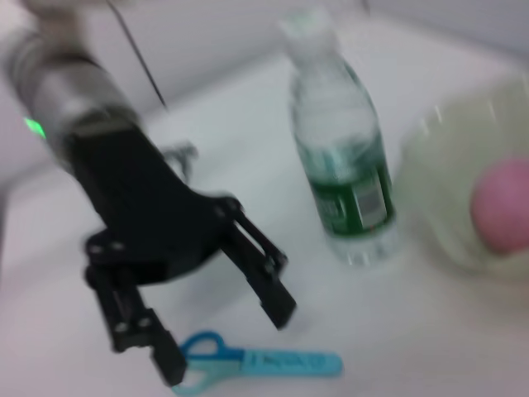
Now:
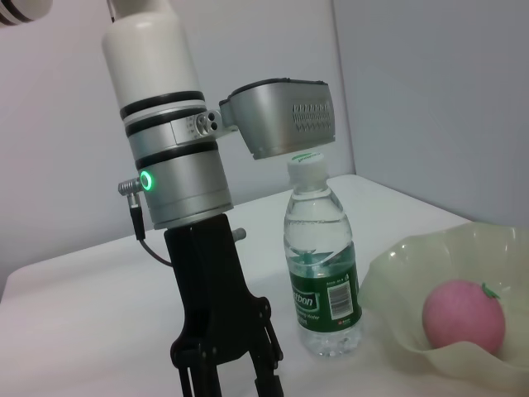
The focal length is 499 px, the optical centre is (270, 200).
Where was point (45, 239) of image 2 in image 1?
[40, 148]
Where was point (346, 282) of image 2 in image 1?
[375, 177]
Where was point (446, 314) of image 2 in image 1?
[502, 206]
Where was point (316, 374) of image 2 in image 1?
[348, 283]
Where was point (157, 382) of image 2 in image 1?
[176, 305]
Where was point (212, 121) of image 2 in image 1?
moved
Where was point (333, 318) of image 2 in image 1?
[362, 219]
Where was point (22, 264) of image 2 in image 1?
[23, 177]
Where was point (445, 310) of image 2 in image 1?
[500, 201]
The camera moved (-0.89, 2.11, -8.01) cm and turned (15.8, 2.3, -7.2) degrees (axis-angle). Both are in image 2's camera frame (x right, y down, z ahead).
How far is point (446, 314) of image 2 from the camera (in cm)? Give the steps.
Same point in image 1: (502, 206)
Lens distortion: small
Without the rotation = (502, 206) rotated by (-15.8, -2.3, 7.2) degrees = (478, 375)
Parallax in y = 375 − 314 = 61 px
Pixels from centre = 375 − 200 = 175 px
Depth = (focal length × move down − pixels from centre × move ahead) / parallax = (499 × 2.11 − 175 × (-8.01)) / 61 = (1052.89 − (-1401.75)) / 61 = 2454.64 / 61 = 40.2 cm
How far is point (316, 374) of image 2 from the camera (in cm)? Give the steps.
Same point in image 1: (348, 283)
Lens distortion: small
Without the rotation = (348, 283) rotated by (-15.8, -2.3, 7.2) degrees = (313, 443)
Parallax in y = 443 − 374 = 69 px
Pixels from centre = 443 − 200 = 243 px
Depth = (focal length × move down − pixels from centre × move ahead) / parallax = (499 × 2.11 − 243 × (-8.01)) / 69 = (1052.89 − (-1946.43)) / 69 = 2999.32 / 69 = 43.5 cm
